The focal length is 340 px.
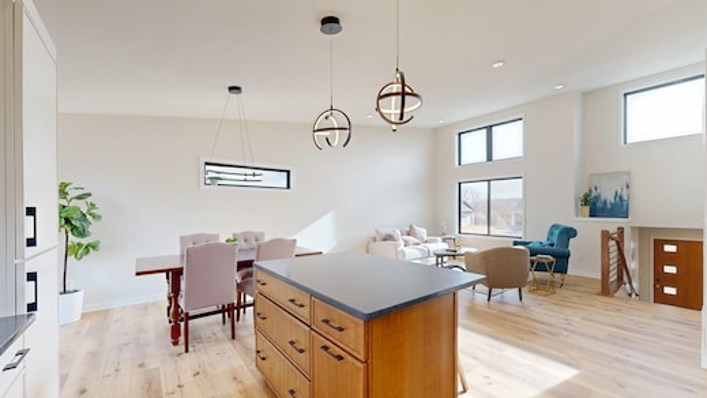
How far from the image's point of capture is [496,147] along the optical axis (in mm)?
7538

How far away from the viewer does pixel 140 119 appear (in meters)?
5.25

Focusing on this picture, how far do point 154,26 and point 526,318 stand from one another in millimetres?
4697

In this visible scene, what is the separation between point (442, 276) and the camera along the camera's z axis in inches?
76.3

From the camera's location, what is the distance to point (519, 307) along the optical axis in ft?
13.9

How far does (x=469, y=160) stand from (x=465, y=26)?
5.18m

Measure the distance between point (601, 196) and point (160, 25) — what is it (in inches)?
272

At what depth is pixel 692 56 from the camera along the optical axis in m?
4.48

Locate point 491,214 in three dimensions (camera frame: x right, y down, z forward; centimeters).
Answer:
(320, 37, 763)

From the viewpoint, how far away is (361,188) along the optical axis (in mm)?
7535

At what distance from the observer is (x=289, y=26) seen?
310 cm

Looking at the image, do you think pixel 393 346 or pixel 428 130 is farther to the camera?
pixel 428 130

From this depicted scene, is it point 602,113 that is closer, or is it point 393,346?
point 393,346

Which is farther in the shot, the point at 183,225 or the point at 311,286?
the point at 183,225

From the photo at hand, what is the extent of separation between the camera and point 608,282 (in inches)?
186

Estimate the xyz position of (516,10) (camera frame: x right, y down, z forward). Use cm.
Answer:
(151, -172, 308)

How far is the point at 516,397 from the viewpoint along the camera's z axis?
88.5 inches

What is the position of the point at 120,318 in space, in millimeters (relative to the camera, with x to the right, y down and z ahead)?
(-2866, 1490, 4371)

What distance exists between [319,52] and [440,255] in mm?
4003

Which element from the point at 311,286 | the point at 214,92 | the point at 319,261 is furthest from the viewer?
the point at 214,92

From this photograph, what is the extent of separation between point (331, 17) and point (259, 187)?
150 inches

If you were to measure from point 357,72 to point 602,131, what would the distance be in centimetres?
478

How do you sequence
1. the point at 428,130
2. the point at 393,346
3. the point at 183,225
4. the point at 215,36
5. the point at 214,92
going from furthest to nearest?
the point at 428,130 → the point at 183,225 → the point at 214,92 → the point at 215,36 → the point at 393,346
